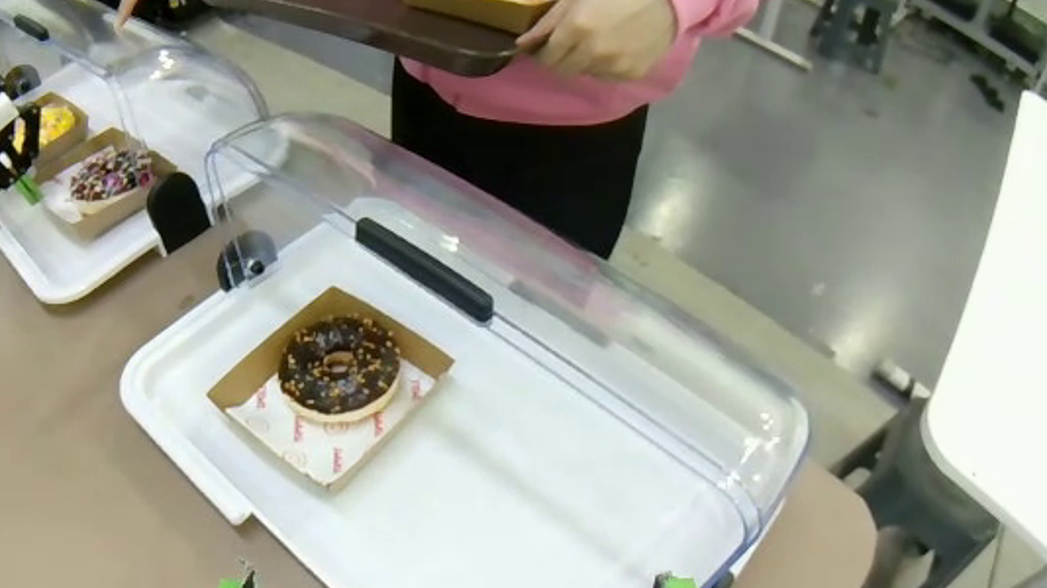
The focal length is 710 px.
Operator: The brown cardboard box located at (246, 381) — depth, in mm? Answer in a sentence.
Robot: Looking through the camera, the brown cardboard box located at (246, 381) is about 535 millimeters away.
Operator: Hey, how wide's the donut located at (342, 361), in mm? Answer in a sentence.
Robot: To grasp the donut located at (342, 361), the gripper must open about 92 millimeters.
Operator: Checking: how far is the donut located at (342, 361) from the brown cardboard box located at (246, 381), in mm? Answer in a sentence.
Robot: Measured in 3D, the distance from the donut located at (342, 361) to the brown cardboard box located at (246, 381) is 77 millimeters.
